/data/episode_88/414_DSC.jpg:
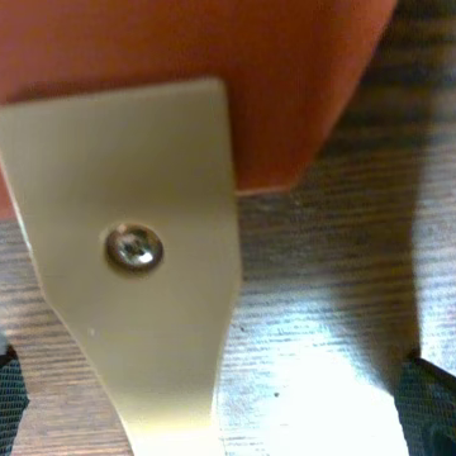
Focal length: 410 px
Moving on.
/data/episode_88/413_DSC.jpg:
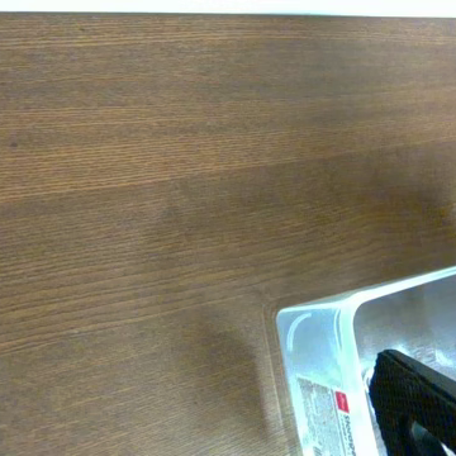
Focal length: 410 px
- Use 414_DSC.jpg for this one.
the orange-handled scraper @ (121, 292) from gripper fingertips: 3.8 cm.
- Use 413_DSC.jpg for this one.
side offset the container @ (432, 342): Right: 24.3 cm.
